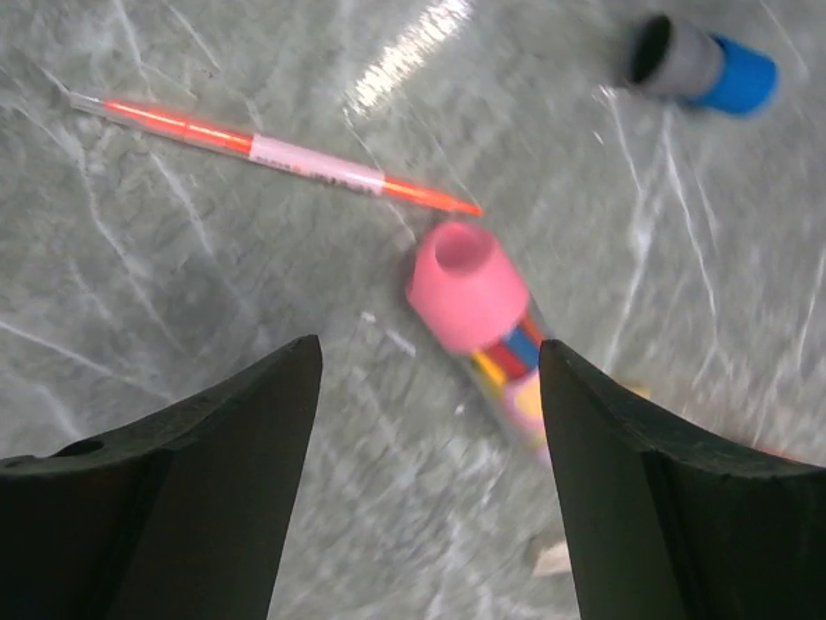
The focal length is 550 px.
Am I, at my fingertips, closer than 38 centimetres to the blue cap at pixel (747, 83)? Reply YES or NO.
YES
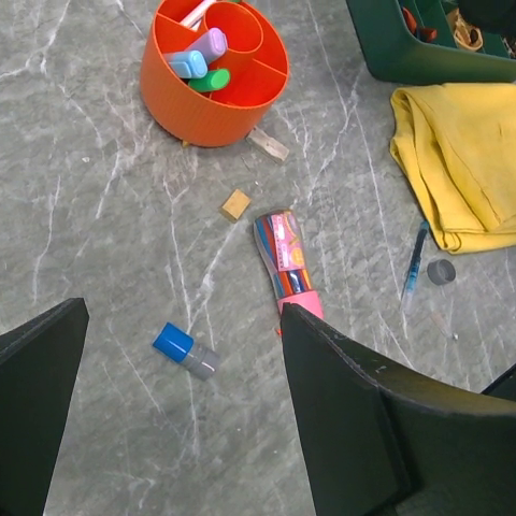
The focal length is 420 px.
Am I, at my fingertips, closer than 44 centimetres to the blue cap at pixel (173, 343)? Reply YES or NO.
YES
